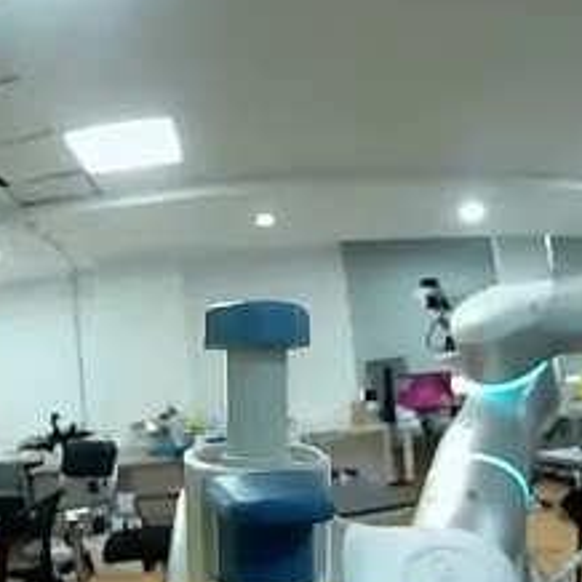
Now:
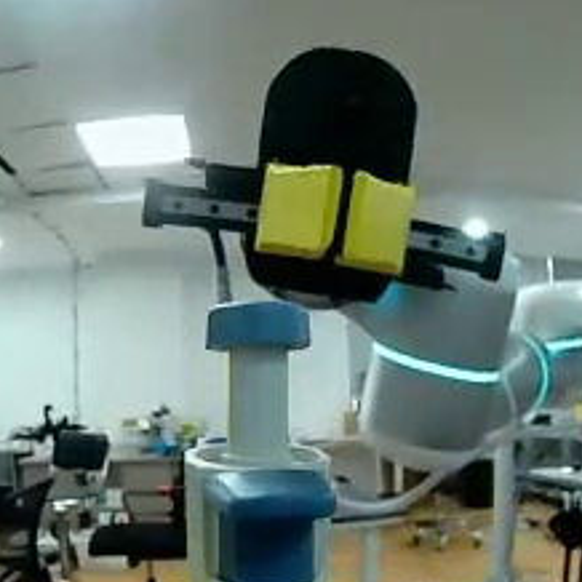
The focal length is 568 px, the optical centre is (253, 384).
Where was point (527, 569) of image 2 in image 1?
[541, 550]
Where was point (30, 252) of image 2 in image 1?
[27, 262]
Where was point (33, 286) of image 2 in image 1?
[32, 296]
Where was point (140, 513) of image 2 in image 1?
[152, 517]
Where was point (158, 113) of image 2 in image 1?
[146, 117]
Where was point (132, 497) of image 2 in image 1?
[143, 501]
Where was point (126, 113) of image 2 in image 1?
[115, 119]
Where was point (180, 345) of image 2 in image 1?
[183, 345]
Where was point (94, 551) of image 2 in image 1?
[109, 557]
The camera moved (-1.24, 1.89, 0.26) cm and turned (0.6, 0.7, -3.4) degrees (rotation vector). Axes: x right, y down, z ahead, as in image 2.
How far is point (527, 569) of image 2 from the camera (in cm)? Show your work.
Match in image 1: (541, 550)
Lens distortion: too large to triangulate
Estimated depth ≈ 314.7 cm
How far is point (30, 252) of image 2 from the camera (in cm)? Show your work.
Match in image 1: (27, 262)
Lens distortion: too large to triangulate
Estimated depth ≈ 479.6 cm
